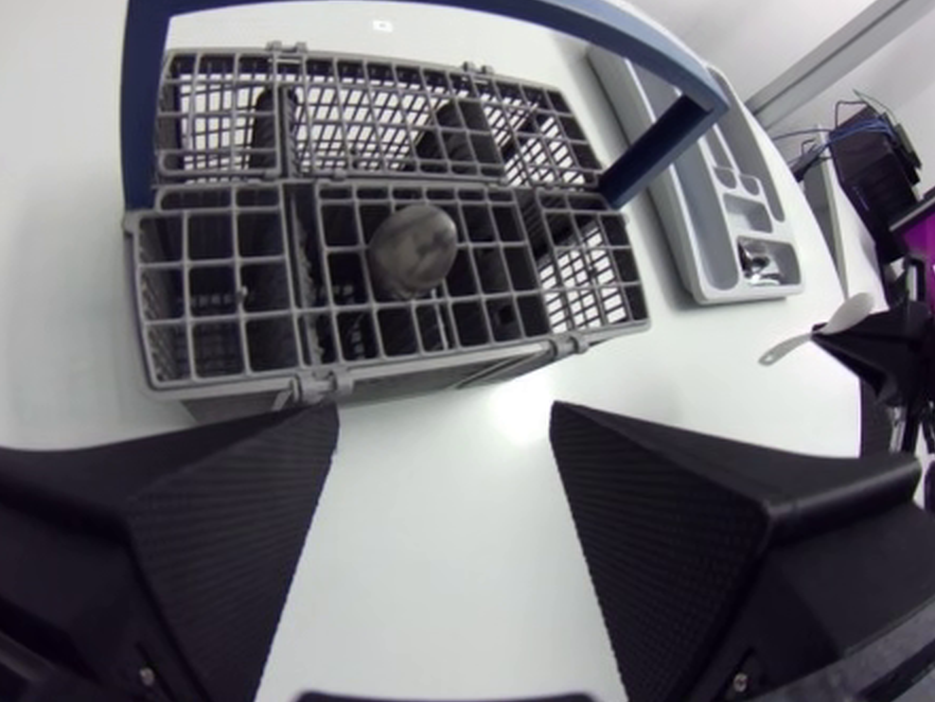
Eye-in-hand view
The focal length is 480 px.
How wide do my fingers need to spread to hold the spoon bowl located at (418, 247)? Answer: 2.8 cm.
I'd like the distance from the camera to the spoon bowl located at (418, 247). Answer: 15.5 cm.
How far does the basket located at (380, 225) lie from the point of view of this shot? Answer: 16.4 cm.
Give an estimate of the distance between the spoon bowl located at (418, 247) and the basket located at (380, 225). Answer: 1.9 cm.
